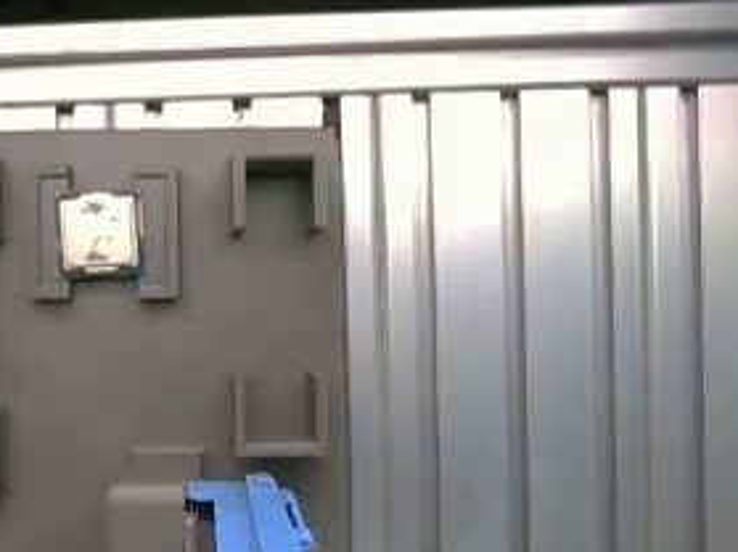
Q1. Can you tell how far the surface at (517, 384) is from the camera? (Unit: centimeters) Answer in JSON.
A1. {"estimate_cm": 48.5}

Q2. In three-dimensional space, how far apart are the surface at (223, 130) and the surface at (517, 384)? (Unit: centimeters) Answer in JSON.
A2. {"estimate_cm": 17.4}

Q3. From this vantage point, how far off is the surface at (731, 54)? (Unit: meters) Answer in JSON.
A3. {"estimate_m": 0.499}

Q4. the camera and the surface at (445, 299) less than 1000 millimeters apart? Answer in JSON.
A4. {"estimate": true}

